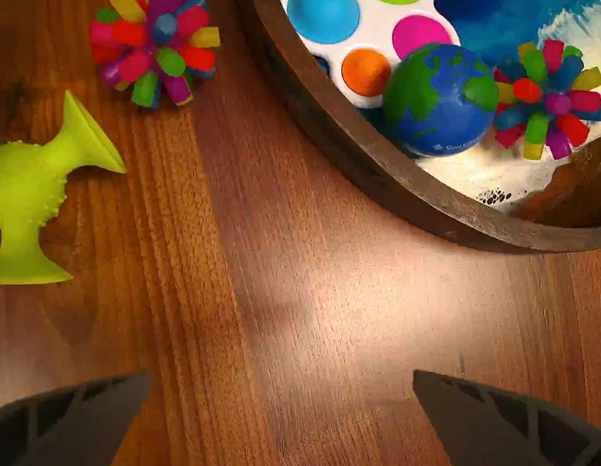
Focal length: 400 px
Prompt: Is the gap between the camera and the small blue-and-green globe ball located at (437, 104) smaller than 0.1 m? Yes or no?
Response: No

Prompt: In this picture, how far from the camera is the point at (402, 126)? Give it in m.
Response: Maybe 0.223 m.

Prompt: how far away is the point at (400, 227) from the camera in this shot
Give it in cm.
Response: About 26.9 cm from the camera.

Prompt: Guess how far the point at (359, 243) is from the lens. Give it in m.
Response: Roughly 0.265 m.

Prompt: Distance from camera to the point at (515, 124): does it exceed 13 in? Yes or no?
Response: No

